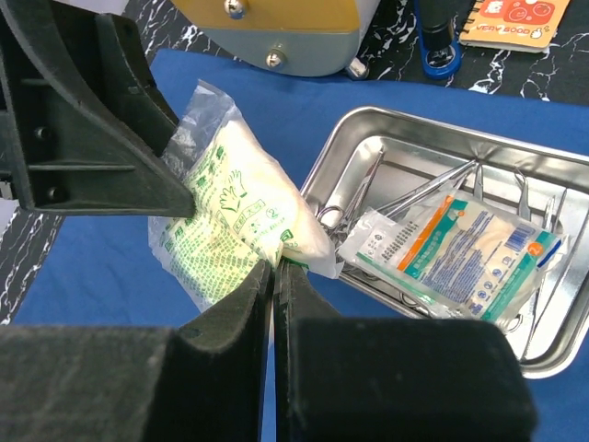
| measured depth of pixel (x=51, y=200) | 7 inches |
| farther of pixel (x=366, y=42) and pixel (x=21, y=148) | Pixel (x=366, y=42) |
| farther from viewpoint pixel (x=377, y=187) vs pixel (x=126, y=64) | Pixel (x=377, y=187) |
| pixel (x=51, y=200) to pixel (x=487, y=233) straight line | 11 inches |
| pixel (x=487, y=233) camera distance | 11 inches |
